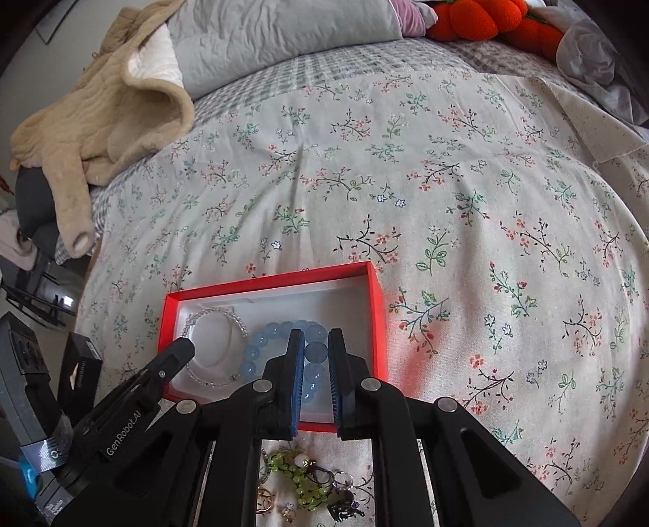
From the look of it, the spot at pixel [446, 176] is 0.21 m from the camera.
The Euclidean distance from the spot at pixel [446, 176] to the spot at pixel [297, 237] measures 0.16 m.
Taking depth into account, the spot at pixel [484, 234] and the spot at pixel [141, 128] are 0.86 m apart.
Looking at the spot at pixel [141, 128] and the spot at pixel [221, 262], the camera sits closer to the spot at pixel [221, 262].
The distance from the camera to the spot at pixel [484, 234] is 0.17 m.
distance from the spot at pixel [402, 141] to the spot at pixel [221, 262] is roughly 0.27 m
The estimated depth of the spot at pixel [297, 237] from the camera is 0.24 m.
Relative to the camera, the spot at pixel [124, 229] sits at a depth of 0.43 m.
